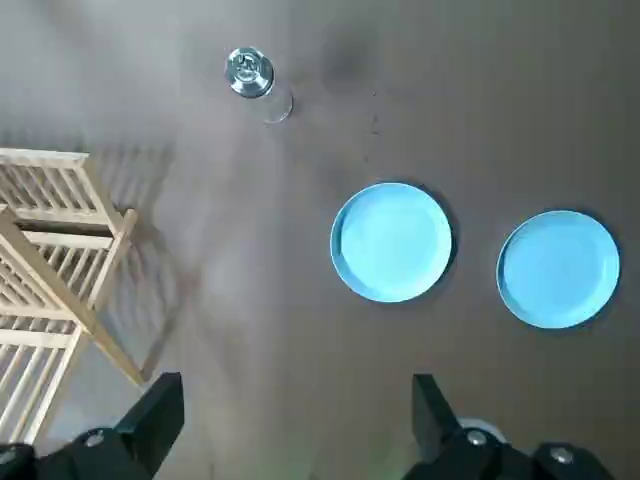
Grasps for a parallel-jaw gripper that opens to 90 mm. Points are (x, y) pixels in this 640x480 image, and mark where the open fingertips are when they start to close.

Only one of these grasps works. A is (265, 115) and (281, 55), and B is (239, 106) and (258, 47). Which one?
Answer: B

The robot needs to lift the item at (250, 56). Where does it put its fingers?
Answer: [[228, 97], [277, 57]]

